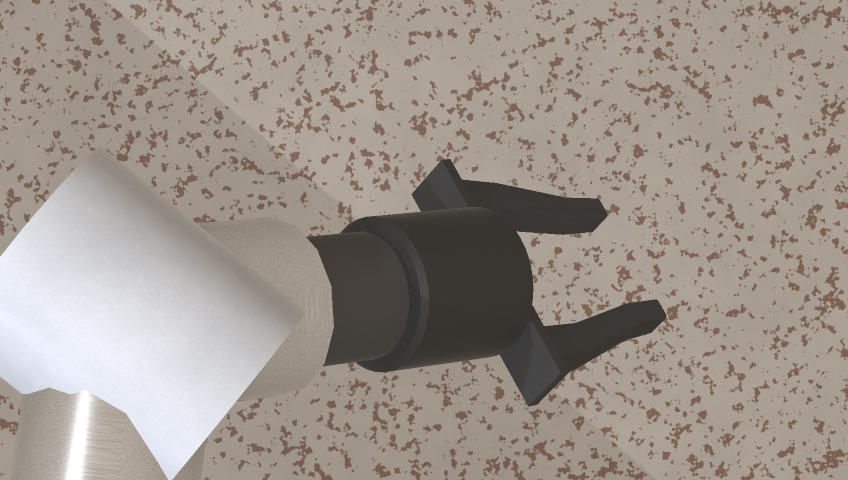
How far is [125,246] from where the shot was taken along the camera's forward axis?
99.2cm

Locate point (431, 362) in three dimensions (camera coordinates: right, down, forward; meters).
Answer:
(0.003, 0.048, 1.116)

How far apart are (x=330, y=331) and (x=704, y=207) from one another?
1.101m

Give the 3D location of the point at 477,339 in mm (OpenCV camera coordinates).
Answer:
(21, 39, 1118)

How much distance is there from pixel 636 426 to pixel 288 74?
0.371 meters

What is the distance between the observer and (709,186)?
2124 millimetres

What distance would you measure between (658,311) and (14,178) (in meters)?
1.016

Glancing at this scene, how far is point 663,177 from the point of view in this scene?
6.966 feet

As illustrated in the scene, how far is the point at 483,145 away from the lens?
6.960 ft

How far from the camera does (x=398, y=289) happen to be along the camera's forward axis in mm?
1086

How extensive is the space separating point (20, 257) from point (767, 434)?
122.3 centimetres

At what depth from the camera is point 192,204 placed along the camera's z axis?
83.55 inches

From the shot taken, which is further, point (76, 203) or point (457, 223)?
point (457, 223)

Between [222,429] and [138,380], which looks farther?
[222,429]

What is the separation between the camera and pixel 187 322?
0.990 metres

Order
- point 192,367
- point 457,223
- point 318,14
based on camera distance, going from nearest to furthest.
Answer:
1. point 192,367
2. point 457,223
3. point 318,14

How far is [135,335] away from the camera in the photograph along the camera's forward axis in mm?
986

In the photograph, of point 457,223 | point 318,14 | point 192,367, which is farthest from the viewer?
point 318,14

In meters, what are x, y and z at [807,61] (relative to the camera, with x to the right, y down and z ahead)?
(0.286, -0.133, 2.120)

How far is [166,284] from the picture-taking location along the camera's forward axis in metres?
0.992

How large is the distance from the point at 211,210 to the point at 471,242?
3.364 ft

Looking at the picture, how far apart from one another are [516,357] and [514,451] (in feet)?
3.273

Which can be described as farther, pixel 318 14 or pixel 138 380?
pixel 318 14
